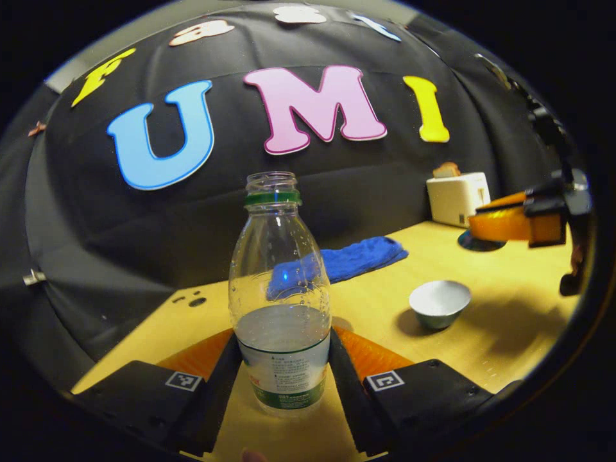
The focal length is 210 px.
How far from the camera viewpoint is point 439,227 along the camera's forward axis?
1.847 ft

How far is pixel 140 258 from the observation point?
0.444 metres

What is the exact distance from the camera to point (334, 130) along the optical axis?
0.467 m

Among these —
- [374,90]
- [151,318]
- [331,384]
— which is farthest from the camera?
[374,90]

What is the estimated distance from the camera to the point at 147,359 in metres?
0.199

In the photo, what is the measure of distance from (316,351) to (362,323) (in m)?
0.179

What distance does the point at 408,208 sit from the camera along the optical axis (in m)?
0.599

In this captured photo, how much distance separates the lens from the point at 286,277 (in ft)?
0.296

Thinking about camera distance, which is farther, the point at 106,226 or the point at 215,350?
the point at 106,226

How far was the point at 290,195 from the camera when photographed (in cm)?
9.7

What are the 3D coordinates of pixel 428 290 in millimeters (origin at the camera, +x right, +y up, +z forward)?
(141, -76, 201)

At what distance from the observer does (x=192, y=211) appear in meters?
0.447

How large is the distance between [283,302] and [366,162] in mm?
519

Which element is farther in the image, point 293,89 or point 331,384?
point 293,89

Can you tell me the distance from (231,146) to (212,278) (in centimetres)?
39.8

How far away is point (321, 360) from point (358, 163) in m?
0.516

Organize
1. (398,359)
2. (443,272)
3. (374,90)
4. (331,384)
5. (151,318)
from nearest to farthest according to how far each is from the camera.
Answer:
(398,359), (331,384), (443,272), (151,318), (374,90)

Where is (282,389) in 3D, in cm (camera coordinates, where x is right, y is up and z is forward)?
(-1.1, -10.7, 8.8)

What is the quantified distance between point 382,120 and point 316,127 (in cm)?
21.0

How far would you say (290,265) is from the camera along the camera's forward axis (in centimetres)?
9.2

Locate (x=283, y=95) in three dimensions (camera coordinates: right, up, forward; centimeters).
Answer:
(-4.7, 38.0, 40.9)

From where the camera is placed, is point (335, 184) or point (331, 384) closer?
point (331, 384)

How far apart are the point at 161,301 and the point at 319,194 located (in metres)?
0.595
